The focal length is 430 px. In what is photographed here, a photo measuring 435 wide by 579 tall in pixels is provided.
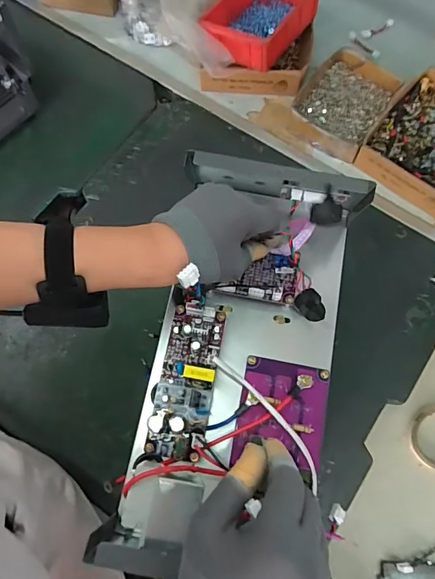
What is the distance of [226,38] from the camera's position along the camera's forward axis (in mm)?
692

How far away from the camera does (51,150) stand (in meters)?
0.74

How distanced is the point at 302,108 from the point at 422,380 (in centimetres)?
50.0

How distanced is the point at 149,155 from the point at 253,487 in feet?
1.97

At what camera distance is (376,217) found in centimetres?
70.0

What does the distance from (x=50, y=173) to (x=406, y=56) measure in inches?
27.98

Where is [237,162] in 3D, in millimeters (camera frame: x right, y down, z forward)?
(19, -117, 395)

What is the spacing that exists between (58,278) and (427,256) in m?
0.58

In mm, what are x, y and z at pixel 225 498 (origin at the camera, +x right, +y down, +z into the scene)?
(5, 137, 276)

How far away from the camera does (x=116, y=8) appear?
845 mm

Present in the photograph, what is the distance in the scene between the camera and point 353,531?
0.62 meters

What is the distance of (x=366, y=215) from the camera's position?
2.292 ft

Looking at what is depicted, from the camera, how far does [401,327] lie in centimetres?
64.3

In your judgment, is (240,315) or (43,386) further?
(43,386)

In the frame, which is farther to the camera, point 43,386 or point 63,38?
point 63,38

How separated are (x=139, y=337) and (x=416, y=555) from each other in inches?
20.41

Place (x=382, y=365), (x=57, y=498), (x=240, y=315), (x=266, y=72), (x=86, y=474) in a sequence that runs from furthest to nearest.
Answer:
(x=266, y=72), (x=382, y=365), (x=86, y=474), (x=240, y=315), (x=57, y=498)

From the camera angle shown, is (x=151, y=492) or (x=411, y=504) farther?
(x=411, y=504)

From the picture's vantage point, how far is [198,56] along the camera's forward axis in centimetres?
70.5

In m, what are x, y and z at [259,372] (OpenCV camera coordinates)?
(0.042, 0.084, 0.427)

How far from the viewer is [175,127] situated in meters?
0.76

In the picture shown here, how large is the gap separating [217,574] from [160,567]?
0.06 meters

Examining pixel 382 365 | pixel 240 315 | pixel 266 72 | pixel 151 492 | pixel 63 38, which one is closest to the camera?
pixel 151 492
